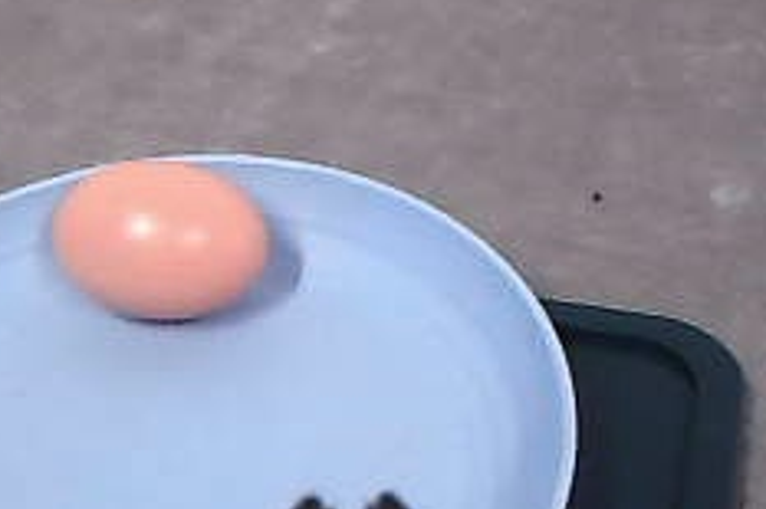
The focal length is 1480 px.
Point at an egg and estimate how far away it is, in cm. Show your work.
Location: (159, 238)
Edge pixels: (54, 241), (267, 241)
Apparent size = 267 - 54 = 213 px
True size: about 5.7 cm
Depth = focal length * true size / apparent size = 1480 * 5.7 / 213 = 39.6 cm
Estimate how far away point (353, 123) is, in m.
0.498
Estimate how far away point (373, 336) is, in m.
0.402
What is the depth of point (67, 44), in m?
0.541
